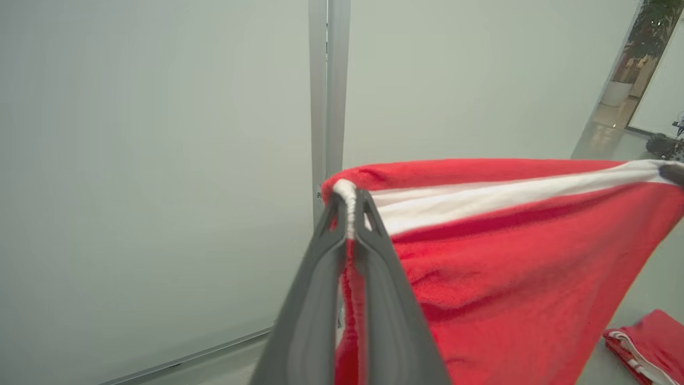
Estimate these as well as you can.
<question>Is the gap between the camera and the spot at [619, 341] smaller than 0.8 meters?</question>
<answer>yep</answer>
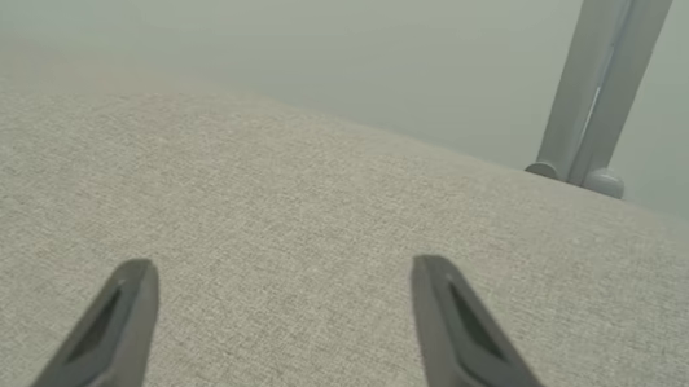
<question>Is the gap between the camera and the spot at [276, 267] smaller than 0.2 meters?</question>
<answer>nope</answer>
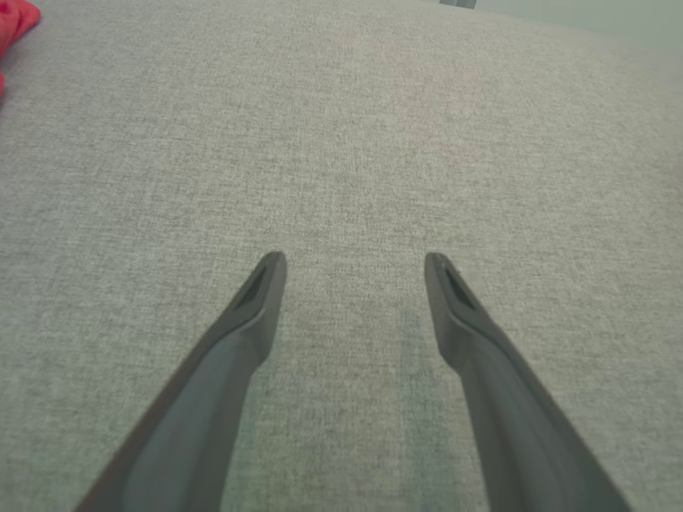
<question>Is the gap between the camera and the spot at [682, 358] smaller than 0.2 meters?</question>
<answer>yep</answer>
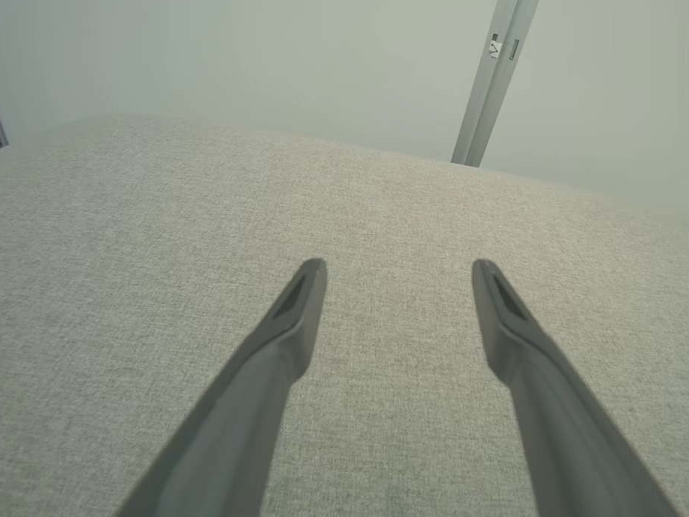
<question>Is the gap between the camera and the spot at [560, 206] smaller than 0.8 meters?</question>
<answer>yep</answer>
